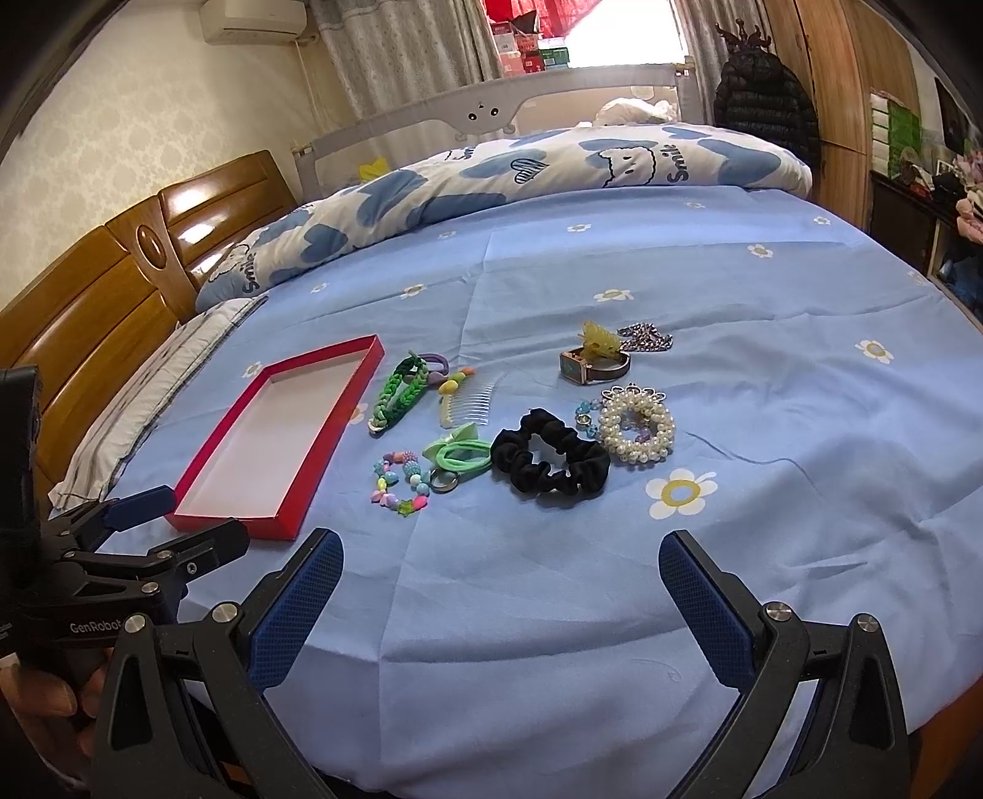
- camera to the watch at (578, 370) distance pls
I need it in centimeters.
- 33.3 cm.
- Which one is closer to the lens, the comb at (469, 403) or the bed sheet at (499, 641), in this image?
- The bed sheet.
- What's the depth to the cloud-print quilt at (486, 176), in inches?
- 32.8 in.
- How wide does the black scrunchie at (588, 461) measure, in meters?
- 0.054 m.
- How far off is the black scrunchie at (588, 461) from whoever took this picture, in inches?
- 9.5 in.
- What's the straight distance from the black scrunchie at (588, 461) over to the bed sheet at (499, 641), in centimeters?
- 12.5 cm.
